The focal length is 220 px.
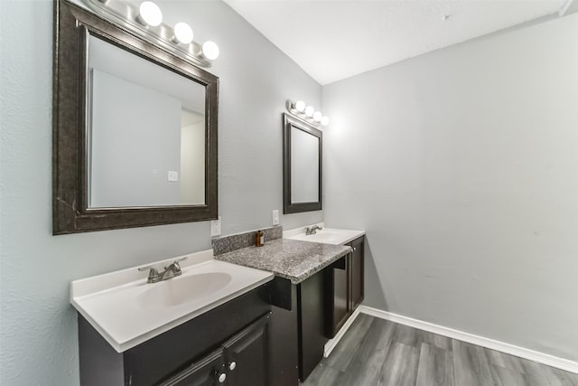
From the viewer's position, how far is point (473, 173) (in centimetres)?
186

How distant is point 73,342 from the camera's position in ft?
2.88

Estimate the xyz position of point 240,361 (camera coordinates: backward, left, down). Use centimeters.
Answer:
(-91, 20, 68)

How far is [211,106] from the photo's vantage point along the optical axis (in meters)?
1.39

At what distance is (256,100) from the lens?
174 cm

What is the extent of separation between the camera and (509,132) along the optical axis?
68.6 inches

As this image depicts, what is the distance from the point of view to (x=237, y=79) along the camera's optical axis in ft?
5.17

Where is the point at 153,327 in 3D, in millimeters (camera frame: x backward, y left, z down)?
(-663, 401, 397)

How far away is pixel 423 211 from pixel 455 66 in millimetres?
1282

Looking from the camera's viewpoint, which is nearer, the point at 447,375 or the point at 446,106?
the point at 447,375

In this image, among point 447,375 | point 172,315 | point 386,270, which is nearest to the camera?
point 172,315

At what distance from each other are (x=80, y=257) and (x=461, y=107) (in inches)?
106

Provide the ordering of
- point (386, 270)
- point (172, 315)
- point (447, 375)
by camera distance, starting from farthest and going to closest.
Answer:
point (386, 270), point (447, 375), point (172, 315)

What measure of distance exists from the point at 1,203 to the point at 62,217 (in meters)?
0.15

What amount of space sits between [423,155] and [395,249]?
0.92 meters

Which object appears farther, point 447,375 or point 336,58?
point 336,58

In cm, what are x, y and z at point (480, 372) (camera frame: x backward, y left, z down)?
(-155, -132, 124)

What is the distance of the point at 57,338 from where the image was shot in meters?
0.84

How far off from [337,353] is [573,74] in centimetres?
262

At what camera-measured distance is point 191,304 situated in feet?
2.60

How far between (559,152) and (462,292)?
1.26 meters

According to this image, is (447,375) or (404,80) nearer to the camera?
(447,375)

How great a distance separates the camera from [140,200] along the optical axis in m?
1.09
